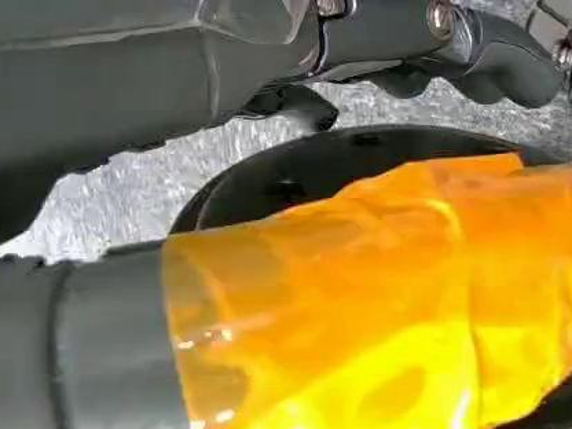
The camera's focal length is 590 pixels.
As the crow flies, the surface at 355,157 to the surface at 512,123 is 56.0 centimetres.
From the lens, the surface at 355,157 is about 15.7 centimetres away.
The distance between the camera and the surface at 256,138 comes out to 94.6 centimetres.
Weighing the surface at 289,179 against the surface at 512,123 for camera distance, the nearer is the surface at 289,179.
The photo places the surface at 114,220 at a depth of 127.8 centimetres.
